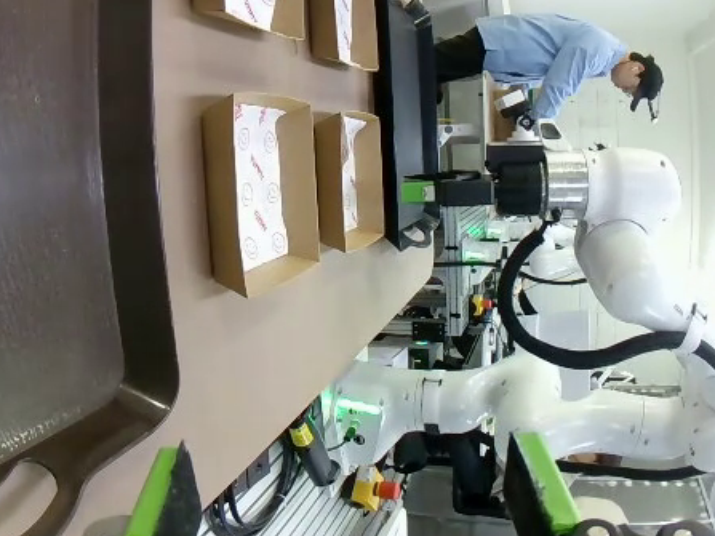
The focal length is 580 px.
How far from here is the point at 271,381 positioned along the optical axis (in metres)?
0.494

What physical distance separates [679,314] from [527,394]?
0.349 metres

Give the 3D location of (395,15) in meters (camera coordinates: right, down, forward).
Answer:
(0.057, -0.384, 0.821)

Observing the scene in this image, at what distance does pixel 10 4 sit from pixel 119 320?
18.3 centimetres

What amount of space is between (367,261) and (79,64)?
496 millimetres

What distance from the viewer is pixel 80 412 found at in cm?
28.2

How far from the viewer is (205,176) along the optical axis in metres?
0.398

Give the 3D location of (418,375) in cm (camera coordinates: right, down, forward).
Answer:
(10.8, 19.1, 101.4)

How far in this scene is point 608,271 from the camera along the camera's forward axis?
623 millimetres

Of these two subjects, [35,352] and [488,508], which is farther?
[488,508]

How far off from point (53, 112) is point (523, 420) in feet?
2.596

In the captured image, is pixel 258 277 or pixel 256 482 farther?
pixel 256 482

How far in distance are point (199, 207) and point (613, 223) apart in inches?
19.09

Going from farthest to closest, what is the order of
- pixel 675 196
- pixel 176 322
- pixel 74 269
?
pixel 675 196
pixel 176 322
pixel 74 269

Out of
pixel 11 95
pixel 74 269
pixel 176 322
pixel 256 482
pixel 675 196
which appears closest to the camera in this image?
pixel 11 95

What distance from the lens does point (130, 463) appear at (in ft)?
1.053

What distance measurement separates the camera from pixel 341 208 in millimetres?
564

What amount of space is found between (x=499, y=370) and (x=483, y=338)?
168.6 cm

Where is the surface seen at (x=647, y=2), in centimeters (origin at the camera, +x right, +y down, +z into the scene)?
(217.1, -199.7, 365.6)

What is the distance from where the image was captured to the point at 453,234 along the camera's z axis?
254.0 cm

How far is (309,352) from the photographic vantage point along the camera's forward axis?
57.4cm

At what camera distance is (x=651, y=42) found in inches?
157.12
